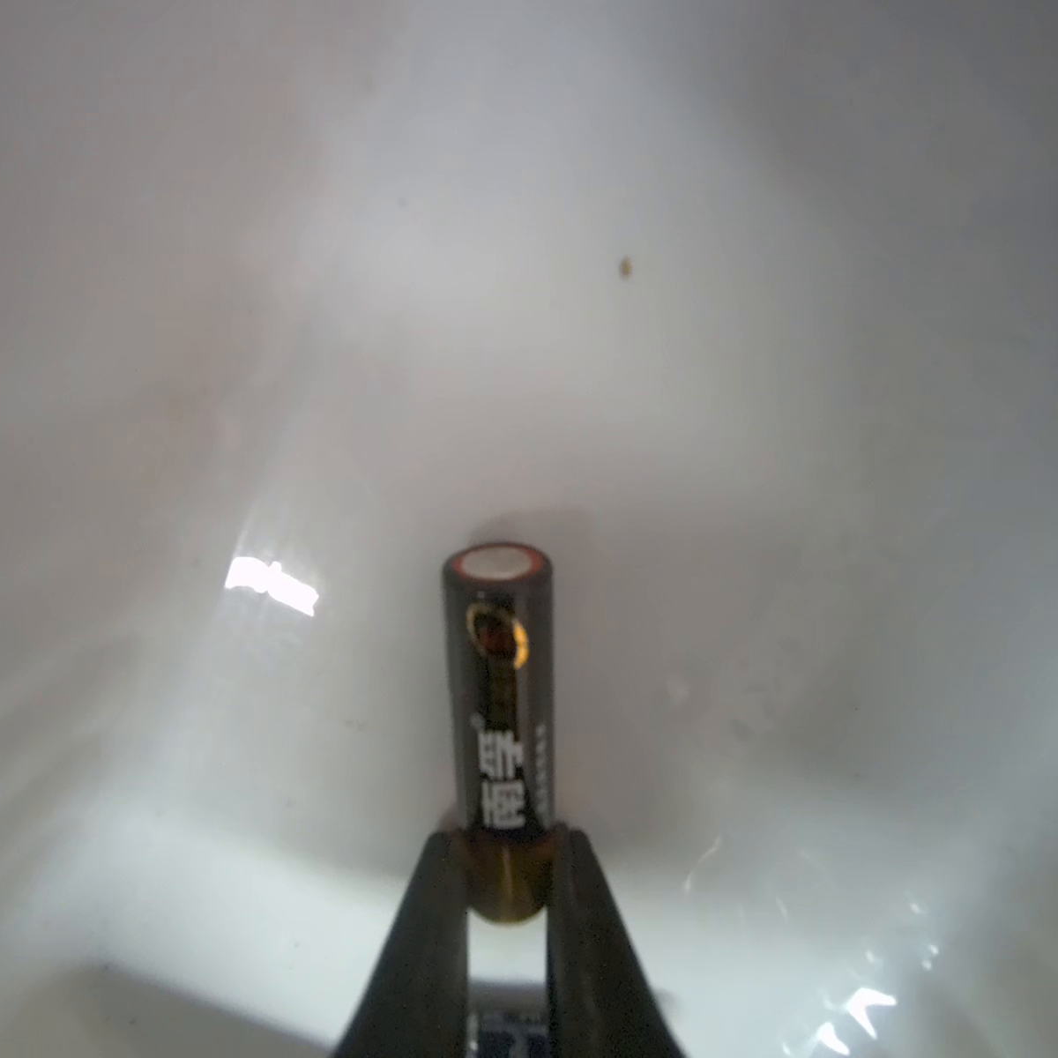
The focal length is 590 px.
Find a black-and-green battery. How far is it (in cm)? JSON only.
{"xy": [495, 578], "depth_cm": 7.2}
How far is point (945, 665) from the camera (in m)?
0.088
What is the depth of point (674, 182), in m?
0.066
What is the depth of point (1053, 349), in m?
0.073
